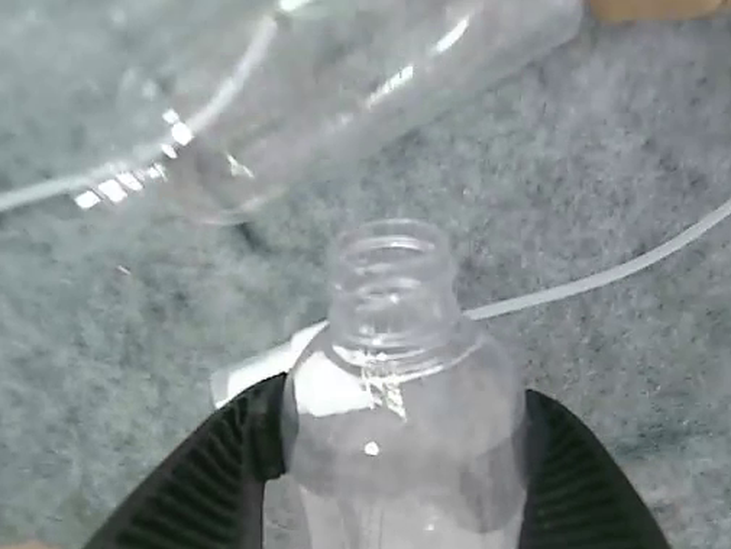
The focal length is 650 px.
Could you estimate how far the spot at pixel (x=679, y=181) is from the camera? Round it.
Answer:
The distance from the camera to the spot at pixel (x=679, y=181) is 7 in.
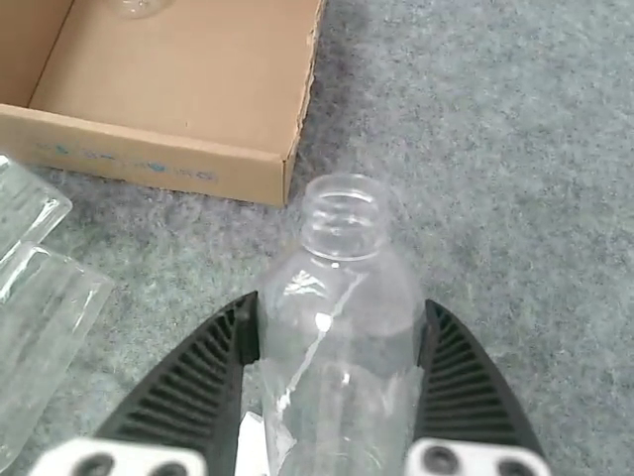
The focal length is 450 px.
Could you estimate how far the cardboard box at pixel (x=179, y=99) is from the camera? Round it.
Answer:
The distance from the camera to the cardboard box at pixel (x=179, y=99) is 10 in.
